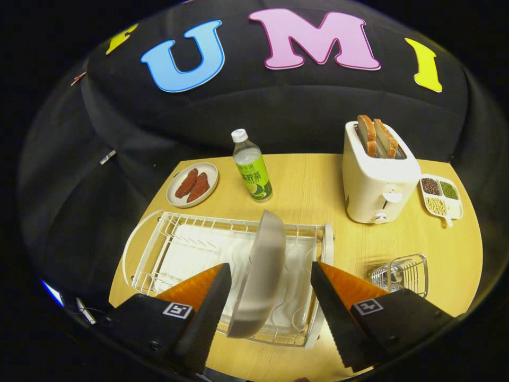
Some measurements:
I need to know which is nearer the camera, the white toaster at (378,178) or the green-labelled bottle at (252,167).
The white toaster.

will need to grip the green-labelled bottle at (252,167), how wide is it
0.057 metres.

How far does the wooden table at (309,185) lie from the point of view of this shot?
0.455 metres.

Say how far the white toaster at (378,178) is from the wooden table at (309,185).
0.232 metres.

